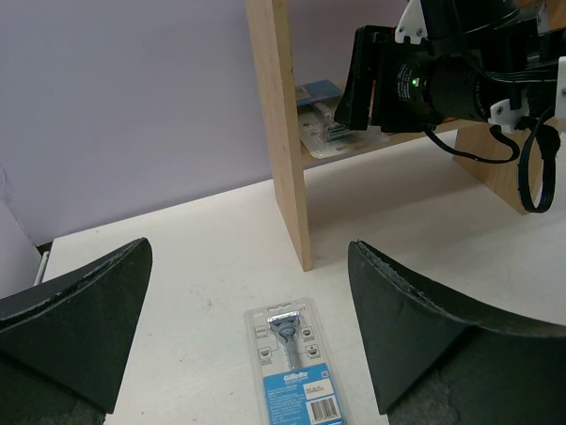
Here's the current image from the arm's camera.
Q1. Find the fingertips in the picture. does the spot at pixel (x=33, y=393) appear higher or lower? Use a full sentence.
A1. In the picture, the spot at pixel (x=33, y=393) appears lower than the fingertips.

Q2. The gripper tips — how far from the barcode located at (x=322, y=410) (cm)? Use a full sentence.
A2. The distance separating the barcode located at (x=322, y=410) from the fingertips is 34.2 centimetres.

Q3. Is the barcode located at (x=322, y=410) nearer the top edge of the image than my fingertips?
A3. No.

